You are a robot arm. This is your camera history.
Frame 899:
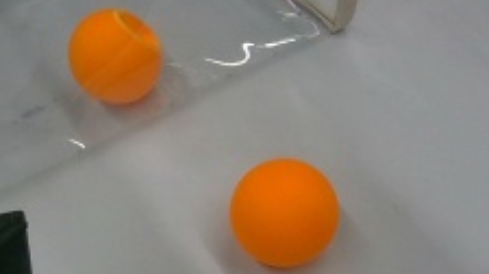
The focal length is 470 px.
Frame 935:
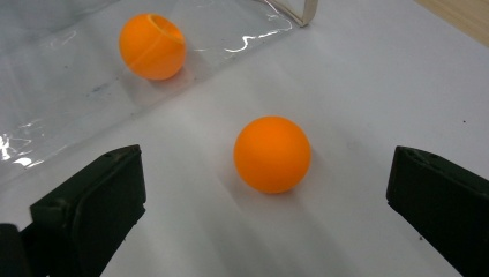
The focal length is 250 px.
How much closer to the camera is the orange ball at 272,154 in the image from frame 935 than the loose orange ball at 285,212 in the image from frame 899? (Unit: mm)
44
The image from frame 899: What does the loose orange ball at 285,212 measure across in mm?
39
